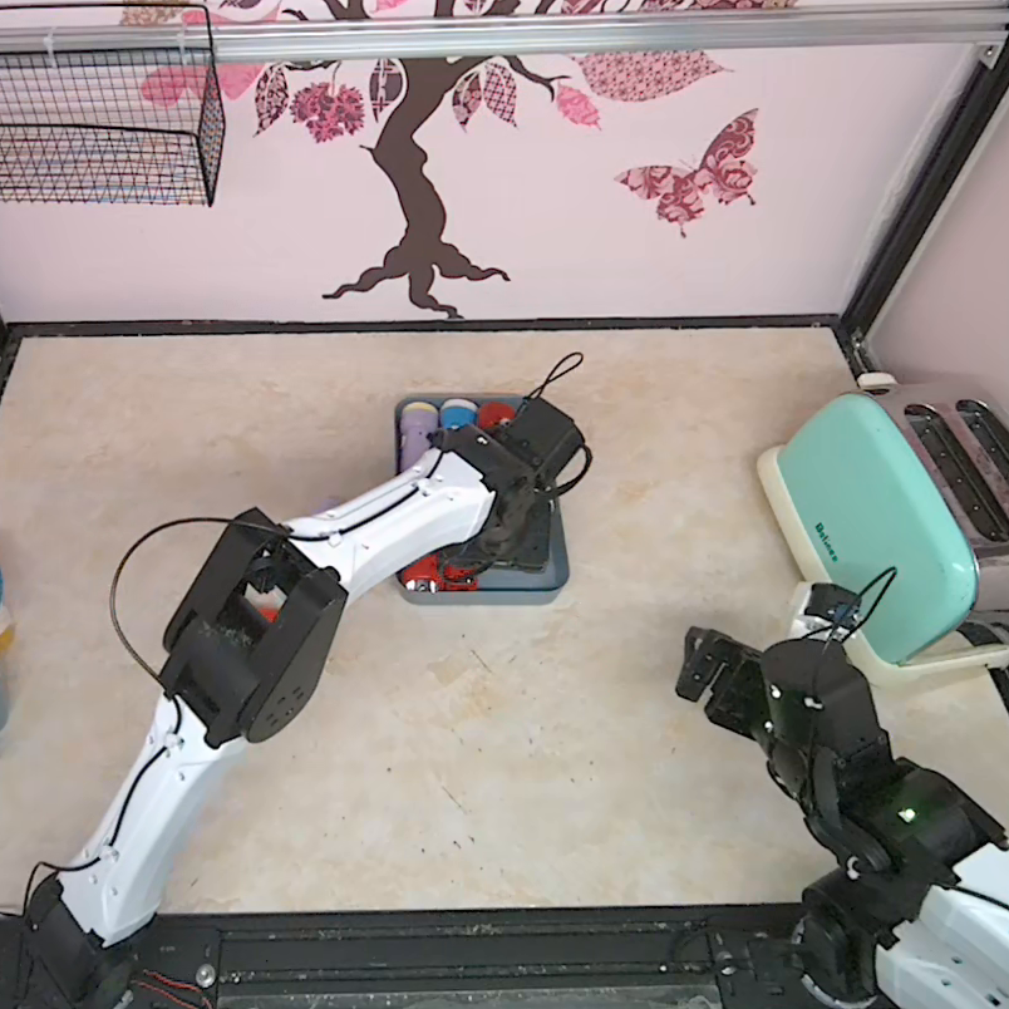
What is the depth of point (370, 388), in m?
1.169
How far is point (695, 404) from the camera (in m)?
1.159
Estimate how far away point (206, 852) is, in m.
0.821
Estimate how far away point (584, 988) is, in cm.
74.7
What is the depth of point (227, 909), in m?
0.786
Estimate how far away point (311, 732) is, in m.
0.893
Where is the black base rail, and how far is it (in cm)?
(732, 970), 74.5 cm
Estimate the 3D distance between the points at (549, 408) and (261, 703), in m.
0.371
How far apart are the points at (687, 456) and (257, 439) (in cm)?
52.6
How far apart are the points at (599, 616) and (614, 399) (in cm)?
31.2
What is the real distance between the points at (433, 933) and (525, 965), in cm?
8.0
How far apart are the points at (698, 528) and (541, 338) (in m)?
0.338
